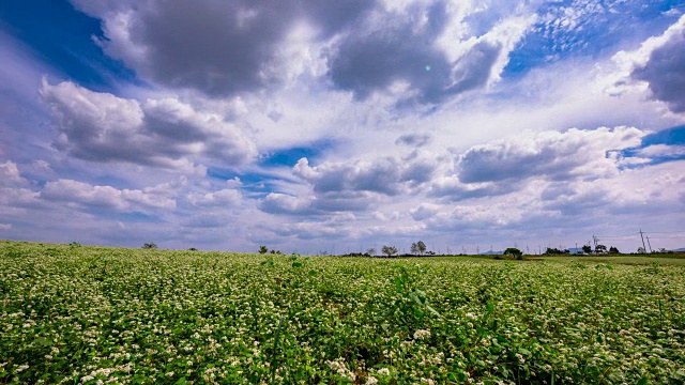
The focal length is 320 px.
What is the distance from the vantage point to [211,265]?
24.2m

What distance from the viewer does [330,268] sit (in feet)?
76.3

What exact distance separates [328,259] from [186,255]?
16.6 meters

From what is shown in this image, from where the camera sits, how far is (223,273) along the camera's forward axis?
20422mm

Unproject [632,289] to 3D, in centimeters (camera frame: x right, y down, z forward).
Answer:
(1744, 584, 1938)

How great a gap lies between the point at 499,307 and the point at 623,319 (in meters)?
4.85

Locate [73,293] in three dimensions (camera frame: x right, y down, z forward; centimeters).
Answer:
(-1217, 457, 1454)

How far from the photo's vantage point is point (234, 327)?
36.6 ft

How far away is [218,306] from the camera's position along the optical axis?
13281mm

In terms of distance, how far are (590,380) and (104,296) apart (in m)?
18.3

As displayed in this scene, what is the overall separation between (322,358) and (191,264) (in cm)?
1811

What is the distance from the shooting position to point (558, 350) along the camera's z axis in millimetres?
9648

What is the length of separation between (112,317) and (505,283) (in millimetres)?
19444

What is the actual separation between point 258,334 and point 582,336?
1131 cm

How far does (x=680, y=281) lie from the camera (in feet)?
73.2

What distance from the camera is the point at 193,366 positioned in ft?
29.6

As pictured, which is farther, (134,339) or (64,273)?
(64,273)

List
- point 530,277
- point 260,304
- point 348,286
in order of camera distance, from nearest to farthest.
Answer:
point 260,304 < point 348,286 < point 530,277

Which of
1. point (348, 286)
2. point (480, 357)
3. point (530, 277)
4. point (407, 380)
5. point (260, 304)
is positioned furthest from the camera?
point (530, 277)

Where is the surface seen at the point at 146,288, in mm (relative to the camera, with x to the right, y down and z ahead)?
(-9857, 4808, 16141)

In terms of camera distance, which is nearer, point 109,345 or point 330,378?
point 330,378

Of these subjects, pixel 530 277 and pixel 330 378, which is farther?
pixel 530 277

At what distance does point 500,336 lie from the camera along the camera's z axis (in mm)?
9977
